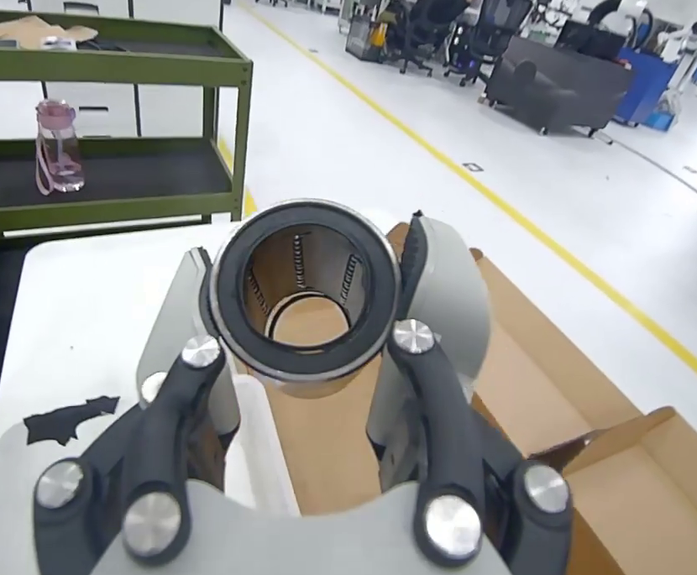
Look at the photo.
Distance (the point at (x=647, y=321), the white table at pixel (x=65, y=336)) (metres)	1.926
